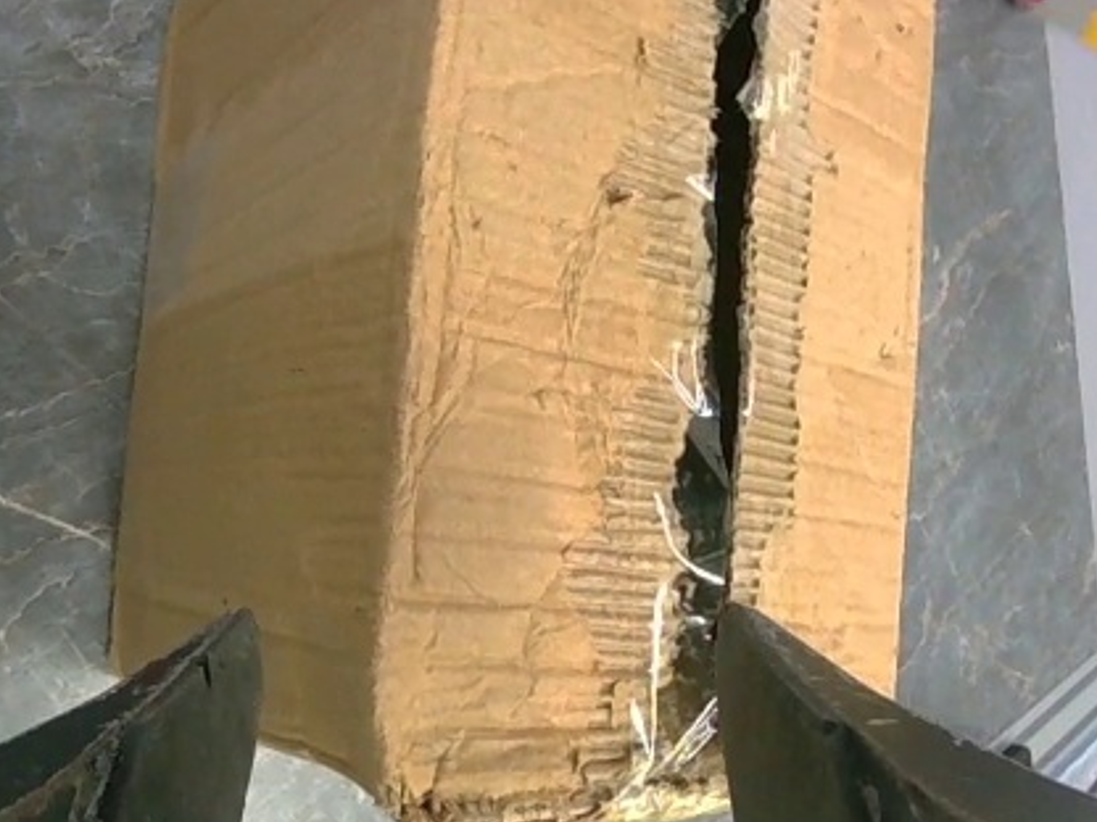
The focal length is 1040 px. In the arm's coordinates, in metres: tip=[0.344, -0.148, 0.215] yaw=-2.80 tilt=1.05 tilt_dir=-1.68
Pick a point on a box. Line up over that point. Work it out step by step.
Box: at (523, 367)
Where the gripper would land: (347, 617)
Offset right in the image ≈ 0.032 m
Offset up in the image ≈ 0.045 m
Image right, in the arm's axes = (cos(yaw), sin(yaw)) = (cos(-2.80), sin(-2.80)) = (-0.942, -0.335)
Image up, in the arm's axes = (-sin(yaw), cos(yaw)) = (0.335, -0.942)
Move = offset right × image right + offset up × image up = 0.032 × (-0.942, -0.335) + 0.045 × (0.335, -0.942) = (-0.015, -0.053) m
Goal = tip + move = (0.344, -0.148) + (-0.015, -0.053) = (0.329, -0.201) m
Distance to move = √((-0.015)² + (-0.053)²) = 0.055 m
Already lined up (within 0.02 m)? 0.055 ≥ 0.02, so no
